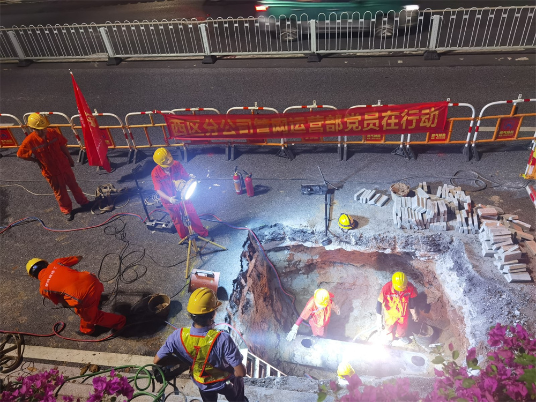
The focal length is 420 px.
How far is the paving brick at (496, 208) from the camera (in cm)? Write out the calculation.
Edges: (488, 204), (503, 214)
True size ≈ 25.9 cm
Size in pixels = √((503 − 488)² + (214 − 204)²) = 18 px
Distance from the camera = focal length × true size / size in pixels = 420 × 25.9 / 18 = 604.3 cm
